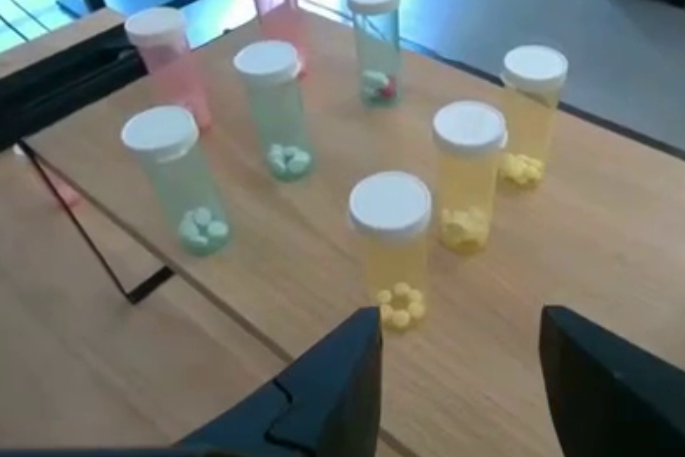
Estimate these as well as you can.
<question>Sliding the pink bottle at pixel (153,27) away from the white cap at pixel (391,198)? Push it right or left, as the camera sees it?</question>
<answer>left</answer>
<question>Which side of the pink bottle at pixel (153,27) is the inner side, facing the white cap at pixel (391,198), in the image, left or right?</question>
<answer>right</answer>
